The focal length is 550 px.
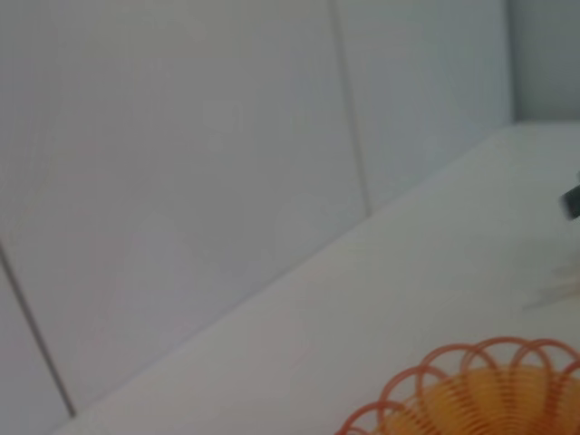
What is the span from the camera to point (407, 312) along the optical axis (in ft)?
1.69

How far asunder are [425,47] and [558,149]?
0.901 ft

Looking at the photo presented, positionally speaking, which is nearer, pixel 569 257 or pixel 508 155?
pixel 569 257

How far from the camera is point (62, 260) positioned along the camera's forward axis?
0.44 meters

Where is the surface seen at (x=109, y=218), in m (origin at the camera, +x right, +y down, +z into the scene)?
(-0.146, -0.001, 0.464)

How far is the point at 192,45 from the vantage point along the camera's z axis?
496 mm

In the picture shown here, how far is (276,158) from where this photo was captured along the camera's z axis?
0.58 meters

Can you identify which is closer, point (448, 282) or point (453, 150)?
point (448, 282)

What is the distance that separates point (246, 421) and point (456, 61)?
57.4cm

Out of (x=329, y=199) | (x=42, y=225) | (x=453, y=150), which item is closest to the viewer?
(x=42, y=225)

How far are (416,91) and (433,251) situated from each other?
0.23m

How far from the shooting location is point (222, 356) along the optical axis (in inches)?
20.91

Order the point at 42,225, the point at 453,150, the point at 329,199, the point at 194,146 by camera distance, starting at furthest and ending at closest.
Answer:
1. the point at 453,150
2. the point at 329,199
3. the point at 194,146
4. the point at 42,225

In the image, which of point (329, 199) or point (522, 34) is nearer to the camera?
point (329, 199)

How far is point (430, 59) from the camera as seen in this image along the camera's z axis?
0.73 m

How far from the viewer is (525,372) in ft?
1.29

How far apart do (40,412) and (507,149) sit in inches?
29.55

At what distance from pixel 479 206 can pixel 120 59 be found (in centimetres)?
47.0

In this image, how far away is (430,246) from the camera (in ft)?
2.08

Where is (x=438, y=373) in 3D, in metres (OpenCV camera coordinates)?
(0.116, 0.116, 0.419)

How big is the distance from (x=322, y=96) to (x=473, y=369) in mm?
330

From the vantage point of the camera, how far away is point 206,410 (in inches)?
18.10

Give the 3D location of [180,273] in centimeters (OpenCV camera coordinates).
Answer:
(-9.6, 5.0, 51.6)
